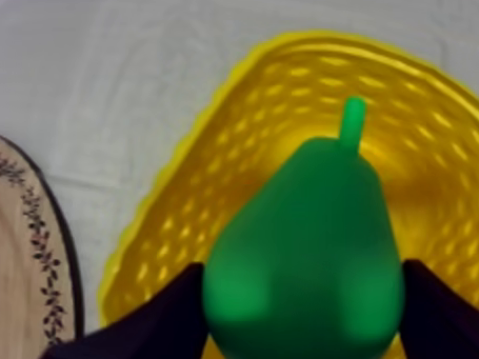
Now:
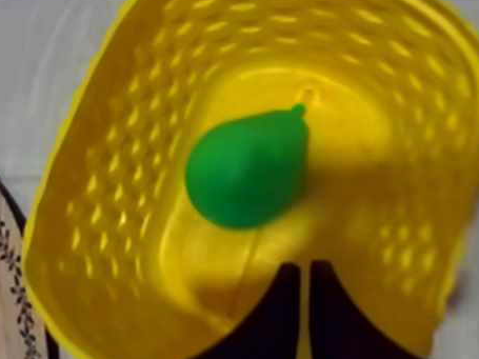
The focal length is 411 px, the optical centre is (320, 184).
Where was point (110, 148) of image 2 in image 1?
[188, 193]
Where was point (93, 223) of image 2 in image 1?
[159, 257]
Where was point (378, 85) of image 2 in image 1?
[428, 172]
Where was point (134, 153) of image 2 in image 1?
[206, 196]
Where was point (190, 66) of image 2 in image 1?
[267, 121]
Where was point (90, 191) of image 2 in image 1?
[164, 229]
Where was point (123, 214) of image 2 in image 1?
[184, 249]
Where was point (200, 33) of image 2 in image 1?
[286, 95]
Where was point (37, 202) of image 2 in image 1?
[126, 239]
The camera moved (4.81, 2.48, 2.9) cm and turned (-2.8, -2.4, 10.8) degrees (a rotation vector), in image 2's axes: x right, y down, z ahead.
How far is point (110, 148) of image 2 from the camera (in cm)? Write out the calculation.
Same point in image 1: (188, 193)
Lens distortion: too large to triangulate
Depth by eye ≈ 19.5 cm
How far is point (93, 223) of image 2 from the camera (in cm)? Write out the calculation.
Same point in image 1: (159, 257)
Lens distortion: too large to triangulate
Depth by eye ≈ 19.1 cm
